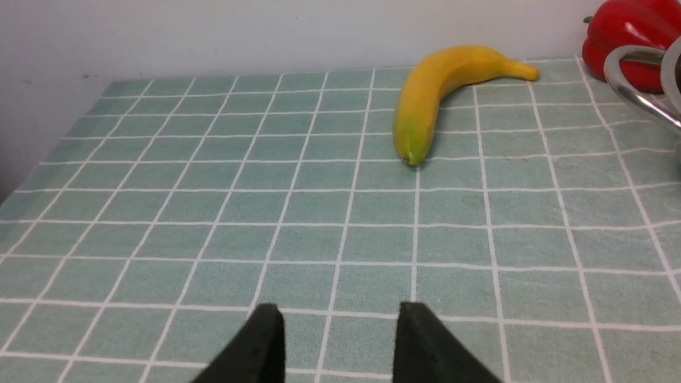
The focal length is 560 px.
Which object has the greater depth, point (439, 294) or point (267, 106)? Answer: Point (267, 106)
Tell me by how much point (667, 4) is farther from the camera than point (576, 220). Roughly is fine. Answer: Roughly 0.09 m
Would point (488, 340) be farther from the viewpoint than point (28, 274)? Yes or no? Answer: No
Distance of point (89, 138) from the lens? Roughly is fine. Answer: Roughly 0.50 m
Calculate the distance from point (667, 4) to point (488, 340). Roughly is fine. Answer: Roughly 0.33 m
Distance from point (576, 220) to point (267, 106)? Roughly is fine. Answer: Roughly 0.28 m
